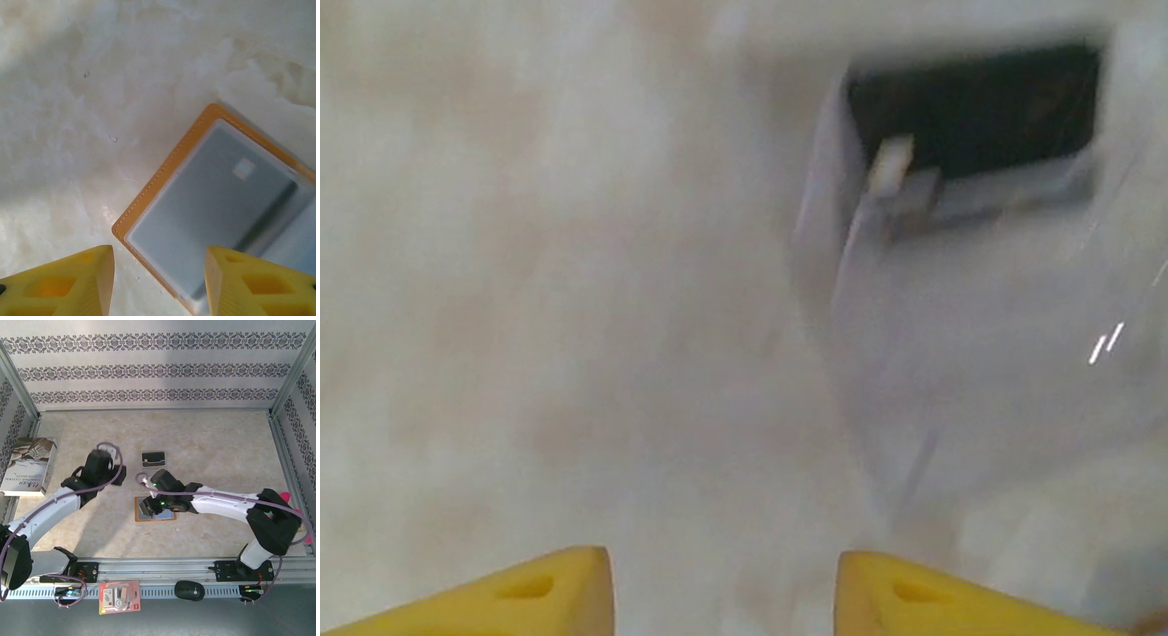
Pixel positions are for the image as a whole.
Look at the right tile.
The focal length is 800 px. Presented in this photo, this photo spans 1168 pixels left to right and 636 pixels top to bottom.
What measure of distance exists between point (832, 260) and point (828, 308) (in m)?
0.018

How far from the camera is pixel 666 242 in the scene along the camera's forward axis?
267 millimetres

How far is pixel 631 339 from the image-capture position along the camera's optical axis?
25.2 cm

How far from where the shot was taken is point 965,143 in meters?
0.235

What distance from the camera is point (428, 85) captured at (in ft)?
0.884

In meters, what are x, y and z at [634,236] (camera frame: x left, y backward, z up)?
(0.037, -0.265, 0.027)

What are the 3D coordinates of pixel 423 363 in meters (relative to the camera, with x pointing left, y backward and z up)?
(0.097, -0.236, -0.014)

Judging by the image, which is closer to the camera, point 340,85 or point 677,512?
point 677,512

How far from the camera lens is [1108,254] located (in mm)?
303

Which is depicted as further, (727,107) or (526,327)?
(727,107)

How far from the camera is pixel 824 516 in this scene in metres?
0.246

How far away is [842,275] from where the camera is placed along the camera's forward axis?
0.905 ft

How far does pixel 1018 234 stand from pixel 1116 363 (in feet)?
0.189

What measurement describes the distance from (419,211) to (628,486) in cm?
11.2

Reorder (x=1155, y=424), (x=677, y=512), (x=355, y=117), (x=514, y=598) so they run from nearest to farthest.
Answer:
(x=514, y=598) < (x=677, y=512) < (x=355, y=117) < (x=1155, y=424)

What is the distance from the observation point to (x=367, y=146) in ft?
0.842

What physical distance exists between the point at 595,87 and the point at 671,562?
166mm
